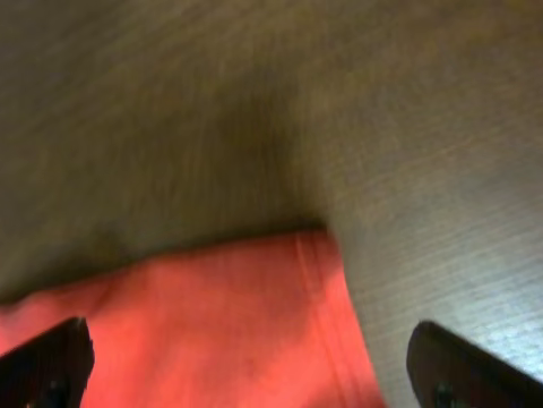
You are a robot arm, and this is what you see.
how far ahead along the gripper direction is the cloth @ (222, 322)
4 cm.
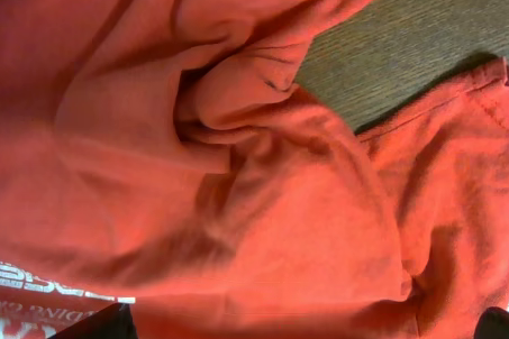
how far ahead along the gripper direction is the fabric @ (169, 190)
11 cm.
